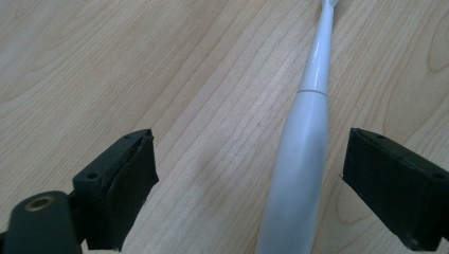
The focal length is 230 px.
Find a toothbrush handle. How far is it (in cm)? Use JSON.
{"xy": [302, 159], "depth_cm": 11.1}
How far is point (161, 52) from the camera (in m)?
0.16
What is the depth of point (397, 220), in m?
0.07
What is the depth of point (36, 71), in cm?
17.8
